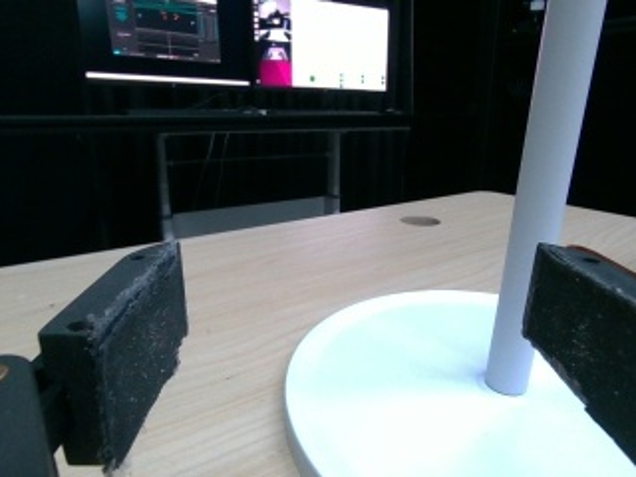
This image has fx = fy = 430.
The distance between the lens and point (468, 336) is 26 cm.
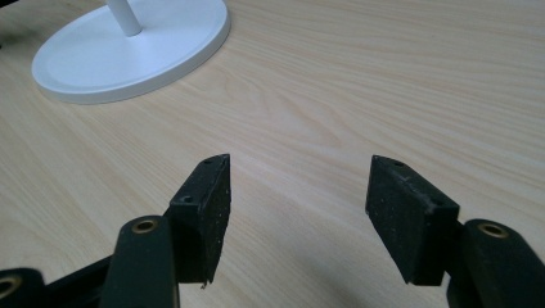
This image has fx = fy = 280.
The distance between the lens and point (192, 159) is 19 cm.
